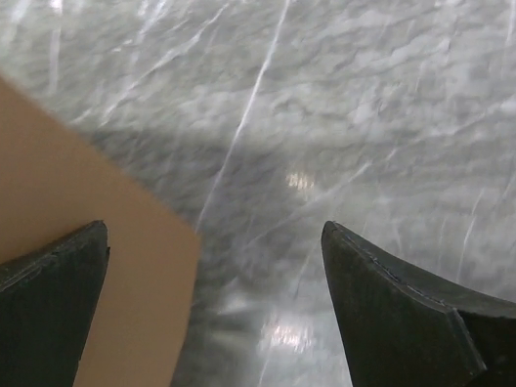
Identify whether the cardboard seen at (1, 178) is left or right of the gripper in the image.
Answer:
To line up with the cardboard seen at (1, 178), the gripper must shift left.
